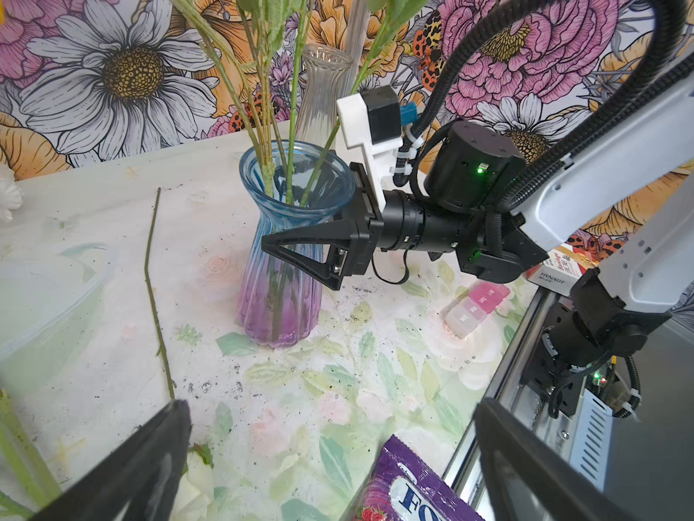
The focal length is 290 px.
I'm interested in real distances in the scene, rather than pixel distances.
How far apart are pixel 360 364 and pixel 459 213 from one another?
0.713ft

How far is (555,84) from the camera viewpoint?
0.597m

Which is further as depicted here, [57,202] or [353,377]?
[57,202]

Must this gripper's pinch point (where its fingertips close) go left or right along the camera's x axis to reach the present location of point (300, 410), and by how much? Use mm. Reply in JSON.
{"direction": "left", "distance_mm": 49}

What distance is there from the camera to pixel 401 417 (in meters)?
0.363

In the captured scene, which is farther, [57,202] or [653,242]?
[57,202]

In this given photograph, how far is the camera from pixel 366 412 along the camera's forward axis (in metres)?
0.356

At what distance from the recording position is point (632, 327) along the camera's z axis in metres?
0.380

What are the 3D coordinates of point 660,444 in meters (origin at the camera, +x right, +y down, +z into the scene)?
(0.426, 0.233, 0.428)

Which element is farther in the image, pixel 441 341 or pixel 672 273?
pixel 441 341

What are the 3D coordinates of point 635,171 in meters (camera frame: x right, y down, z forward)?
(0.239, -0.069, 0.252)

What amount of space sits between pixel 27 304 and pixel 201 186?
294 millimetres

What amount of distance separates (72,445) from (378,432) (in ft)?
1.002

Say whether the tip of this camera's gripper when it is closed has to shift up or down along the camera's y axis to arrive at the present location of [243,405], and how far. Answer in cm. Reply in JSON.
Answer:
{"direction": "down", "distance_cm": 10.3}

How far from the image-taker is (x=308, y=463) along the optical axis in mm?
308

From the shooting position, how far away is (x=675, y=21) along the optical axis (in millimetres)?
162

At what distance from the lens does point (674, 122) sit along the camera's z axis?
0.226 metres

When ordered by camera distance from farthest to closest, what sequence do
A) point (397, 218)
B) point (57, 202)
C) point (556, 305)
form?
point (556, 305) > point (57, 202) > point (397, 218)

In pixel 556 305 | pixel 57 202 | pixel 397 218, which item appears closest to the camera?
pixel 397 218

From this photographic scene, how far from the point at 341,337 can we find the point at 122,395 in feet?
0.840

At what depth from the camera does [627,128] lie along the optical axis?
9.49 inches

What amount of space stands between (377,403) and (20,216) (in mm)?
566

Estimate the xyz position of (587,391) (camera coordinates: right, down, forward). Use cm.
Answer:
(35.4, 18.0, 45.6)

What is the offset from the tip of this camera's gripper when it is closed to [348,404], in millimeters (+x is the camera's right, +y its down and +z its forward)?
(7, 114, 261)

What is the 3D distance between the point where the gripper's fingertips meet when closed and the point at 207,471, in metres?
0.240

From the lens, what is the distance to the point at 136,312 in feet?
1.183

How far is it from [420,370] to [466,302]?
0.139 m
